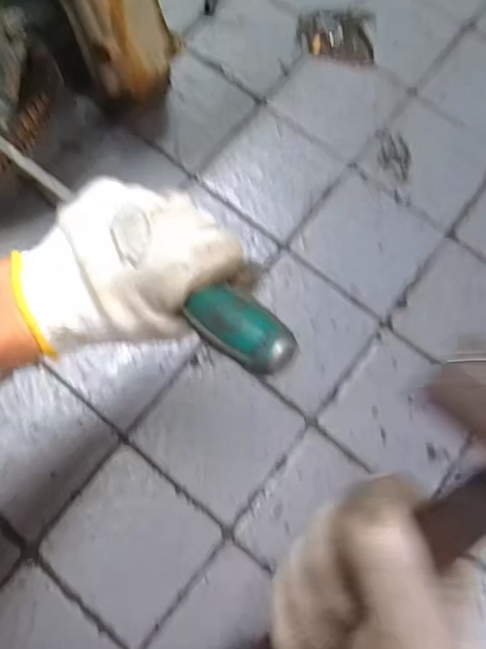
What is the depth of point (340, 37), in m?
0.695
